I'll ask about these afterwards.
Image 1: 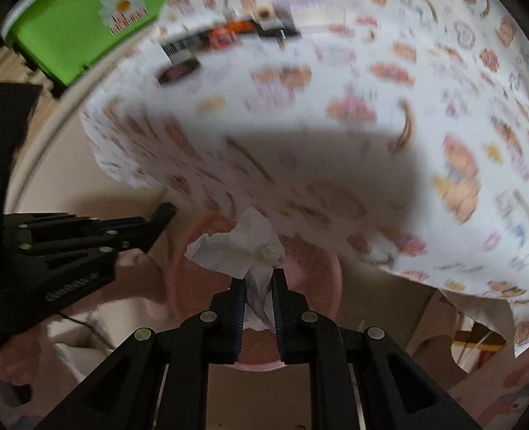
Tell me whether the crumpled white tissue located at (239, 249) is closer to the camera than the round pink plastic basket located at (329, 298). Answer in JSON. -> {"result": true}
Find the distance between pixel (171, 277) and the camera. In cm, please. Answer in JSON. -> {"result_cm": 28.8}
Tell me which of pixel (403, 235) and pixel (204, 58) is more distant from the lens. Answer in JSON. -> {"result": "pixel (204, 58)"}
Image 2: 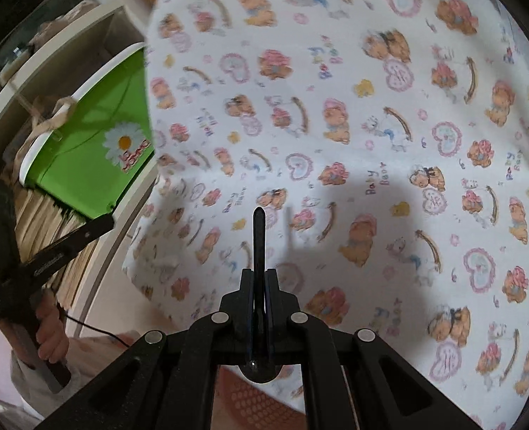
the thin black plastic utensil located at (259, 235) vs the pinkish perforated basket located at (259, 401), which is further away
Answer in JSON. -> {"result": "pinkish perforated basket"}
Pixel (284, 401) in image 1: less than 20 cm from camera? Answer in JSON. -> {"result": false}
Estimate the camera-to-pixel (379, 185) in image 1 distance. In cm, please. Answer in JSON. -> {"result_cm": 7.9}
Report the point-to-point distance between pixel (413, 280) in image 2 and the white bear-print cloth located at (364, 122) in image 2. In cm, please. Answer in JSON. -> {"result_cm": 14.0}
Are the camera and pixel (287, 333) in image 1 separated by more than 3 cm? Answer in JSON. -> {"result": true}
